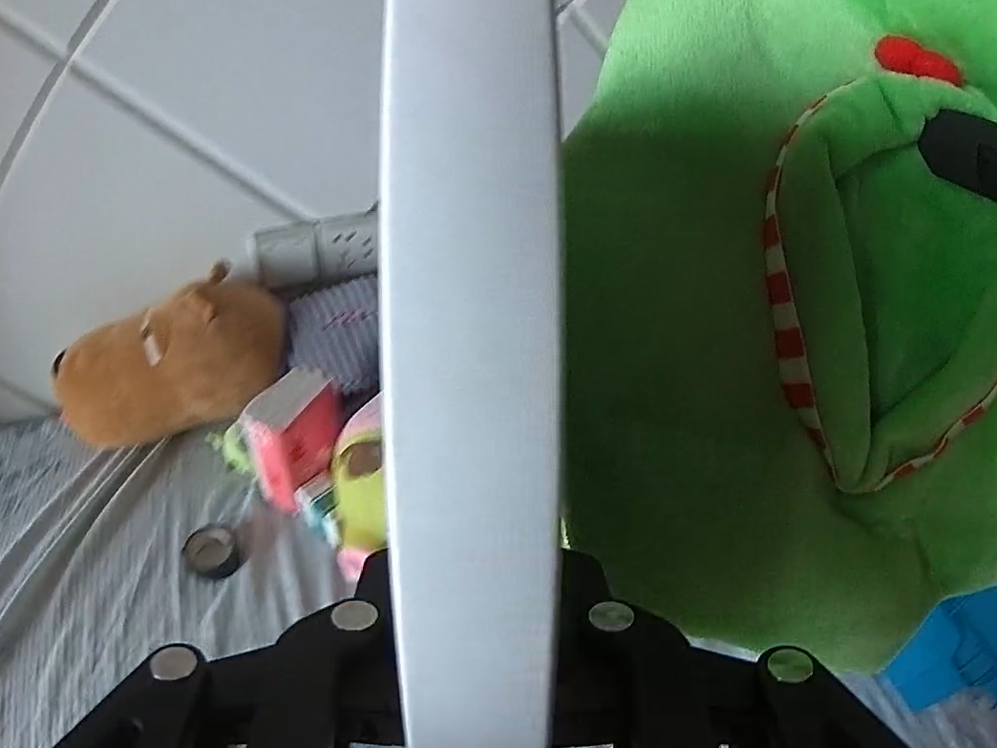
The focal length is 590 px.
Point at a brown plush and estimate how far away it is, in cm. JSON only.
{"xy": [172, 366], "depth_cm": 55.4}
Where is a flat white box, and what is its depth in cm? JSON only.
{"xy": [473, 328], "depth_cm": 5.2}
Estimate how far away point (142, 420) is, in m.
0.569
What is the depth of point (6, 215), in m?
0.519
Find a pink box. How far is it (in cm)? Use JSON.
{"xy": [291, 423], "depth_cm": 50.2}
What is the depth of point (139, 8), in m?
0.469
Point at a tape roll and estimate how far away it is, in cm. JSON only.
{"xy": [212, 552], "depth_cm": 48.7}
